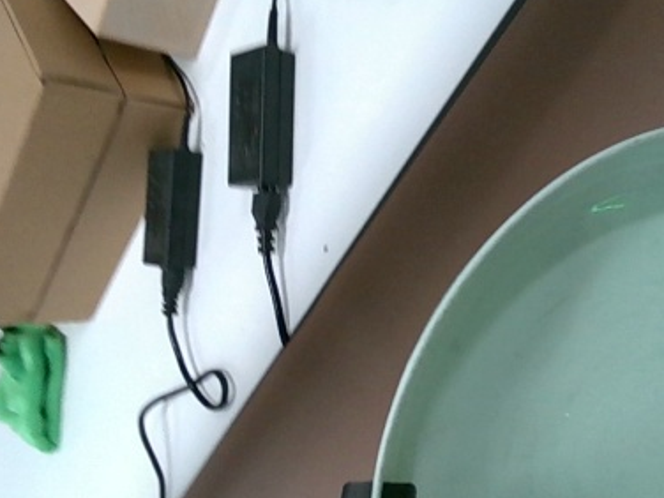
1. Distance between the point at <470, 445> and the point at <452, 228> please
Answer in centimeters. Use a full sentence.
The Euclidean distance from the point at <470, 445> to the point at <452, 228> measures 25.3 centimeters.
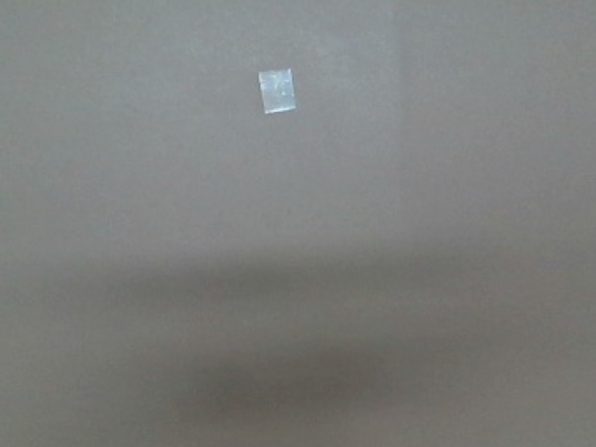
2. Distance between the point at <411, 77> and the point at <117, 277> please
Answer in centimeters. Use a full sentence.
The Euclidean distance from the point at <411, 77> to the point at <117, 277> measures 27.2 centimeters.
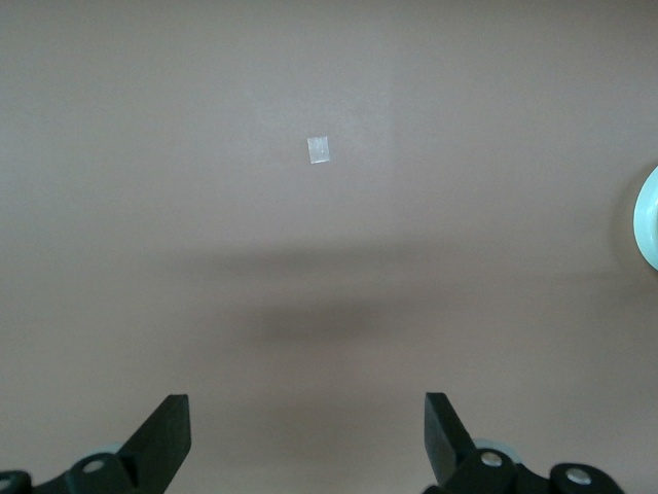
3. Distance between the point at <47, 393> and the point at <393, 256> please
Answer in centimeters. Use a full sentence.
The Euclidean distance from the point at <47, 393> to the point at <393, 256> measures 49.6 centimeters.
